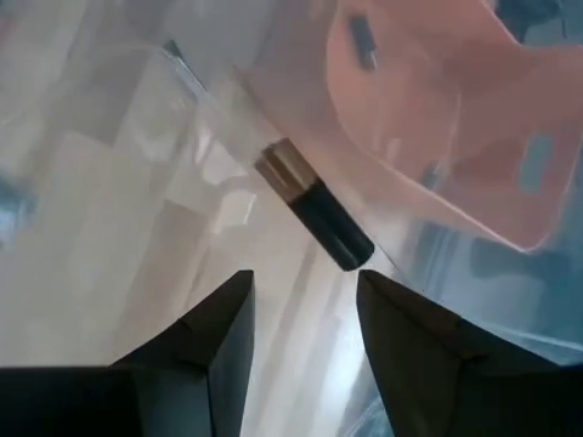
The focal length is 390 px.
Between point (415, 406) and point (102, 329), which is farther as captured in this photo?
point (102, 329)

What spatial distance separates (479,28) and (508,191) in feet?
0.492

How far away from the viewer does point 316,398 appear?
1.247 ft

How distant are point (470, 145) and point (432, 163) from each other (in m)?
0.042

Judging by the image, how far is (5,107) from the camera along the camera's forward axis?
220mm

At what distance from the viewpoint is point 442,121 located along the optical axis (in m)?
0.430

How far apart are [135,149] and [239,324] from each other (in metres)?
0.219

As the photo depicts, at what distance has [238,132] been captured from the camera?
30.5 centimetres

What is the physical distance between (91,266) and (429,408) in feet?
0.803

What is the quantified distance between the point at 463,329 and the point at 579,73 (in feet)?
1.262

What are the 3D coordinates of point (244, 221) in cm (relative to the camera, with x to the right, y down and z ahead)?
(-3.8, 0.2, 31.6)

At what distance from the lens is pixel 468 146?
42.3 centimetres

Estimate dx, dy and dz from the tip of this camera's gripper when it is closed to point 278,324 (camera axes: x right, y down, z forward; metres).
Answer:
(-0.018, 0.075, 0.237)

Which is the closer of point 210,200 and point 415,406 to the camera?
point 415,406

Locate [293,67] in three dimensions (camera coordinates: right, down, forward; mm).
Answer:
(1, -125, 324)

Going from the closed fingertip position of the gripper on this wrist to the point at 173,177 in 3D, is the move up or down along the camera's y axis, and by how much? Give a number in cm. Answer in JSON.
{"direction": "up", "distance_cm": 4.8}

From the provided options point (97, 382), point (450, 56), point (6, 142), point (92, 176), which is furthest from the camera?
point (450, 56)

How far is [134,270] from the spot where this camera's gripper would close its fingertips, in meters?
0.201

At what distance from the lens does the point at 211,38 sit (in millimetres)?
284

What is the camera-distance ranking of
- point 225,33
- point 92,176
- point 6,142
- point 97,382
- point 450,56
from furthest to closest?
point 450,56 → point 225,33 → point 92,176 → point 6,142 → point 97,382

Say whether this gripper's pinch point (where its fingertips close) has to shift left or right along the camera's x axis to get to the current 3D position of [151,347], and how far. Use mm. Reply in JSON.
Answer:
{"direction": "left", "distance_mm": 29}

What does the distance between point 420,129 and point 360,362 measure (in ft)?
0.819

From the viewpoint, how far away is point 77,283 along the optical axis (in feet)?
0.828

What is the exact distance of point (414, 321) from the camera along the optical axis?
0.074 meters

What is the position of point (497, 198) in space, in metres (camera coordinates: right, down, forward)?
(0.196, -0.019, 0.381)

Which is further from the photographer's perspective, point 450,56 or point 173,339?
point 450,56

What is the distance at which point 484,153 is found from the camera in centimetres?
41.0
